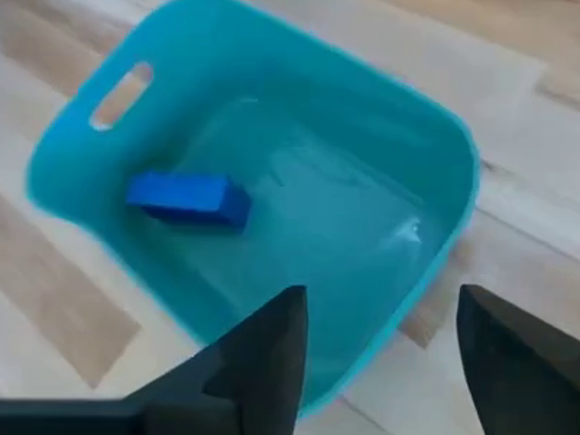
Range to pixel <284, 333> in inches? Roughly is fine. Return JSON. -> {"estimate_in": 3}
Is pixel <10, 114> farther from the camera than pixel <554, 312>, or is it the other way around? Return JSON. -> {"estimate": "pixel <10, 114>"}
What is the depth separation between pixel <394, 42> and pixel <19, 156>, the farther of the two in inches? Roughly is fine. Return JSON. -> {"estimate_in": 3}
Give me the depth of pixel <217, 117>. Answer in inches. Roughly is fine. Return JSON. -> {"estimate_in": 13}
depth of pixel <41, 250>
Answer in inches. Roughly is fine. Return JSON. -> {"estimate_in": 13}
